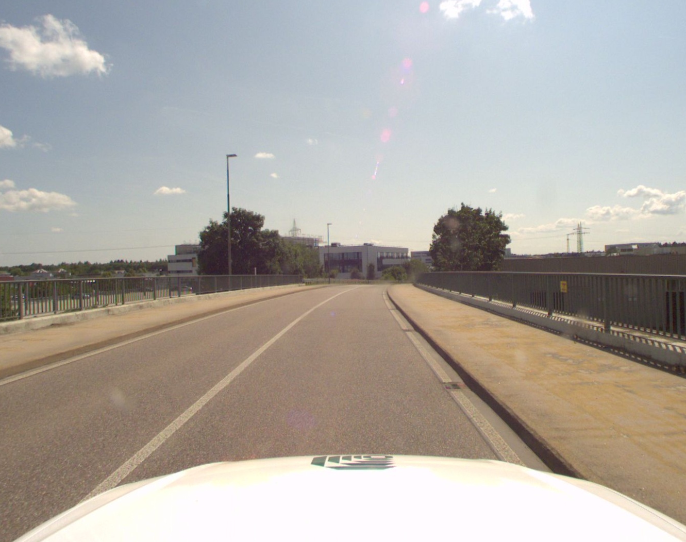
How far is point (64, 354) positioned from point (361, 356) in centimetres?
516

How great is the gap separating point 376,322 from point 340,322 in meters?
1.00

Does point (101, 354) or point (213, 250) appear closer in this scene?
point (101, 354)

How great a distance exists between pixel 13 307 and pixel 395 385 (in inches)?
377

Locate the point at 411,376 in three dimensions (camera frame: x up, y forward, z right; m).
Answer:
(-1.44, 6.90, 0.94)

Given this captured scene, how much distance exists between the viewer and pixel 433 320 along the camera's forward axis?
12769mm

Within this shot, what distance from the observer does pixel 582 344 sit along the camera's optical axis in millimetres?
8084

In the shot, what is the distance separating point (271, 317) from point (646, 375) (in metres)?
11.4

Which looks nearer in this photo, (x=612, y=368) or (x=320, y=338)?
(x=612, y=368)

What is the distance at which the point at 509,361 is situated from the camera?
7.18 meters

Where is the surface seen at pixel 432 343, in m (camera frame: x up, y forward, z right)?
(-1.38, 9.63, 1.71)

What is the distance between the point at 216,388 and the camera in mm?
6380

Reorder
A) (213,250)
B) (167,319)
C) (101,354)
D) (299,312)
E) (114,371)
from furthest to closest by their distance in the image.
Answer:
1. (213,250)
2. (299,312)
3. (167,319)
4. (101,354)
5. (114,371)

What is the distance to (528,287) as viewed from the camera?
12149 millimetres

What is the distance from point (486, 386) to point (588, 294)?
13.7 feet

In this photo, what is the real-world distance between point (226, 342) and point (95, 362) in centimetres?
273

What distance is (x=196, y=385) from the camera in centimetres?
651

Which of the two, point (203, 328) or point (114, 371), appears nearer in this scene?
point (114, 371)

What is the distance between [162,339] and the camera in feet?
35.6

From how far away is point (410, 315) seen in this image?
1443 cm

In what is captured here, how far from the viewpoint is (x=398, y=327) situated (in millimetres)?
12663

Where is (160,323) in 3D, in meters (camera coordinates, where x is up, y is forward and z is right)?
(-1.34, 12.92, -4.71)

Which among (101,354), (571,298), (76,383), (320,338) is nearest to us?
(76,383)
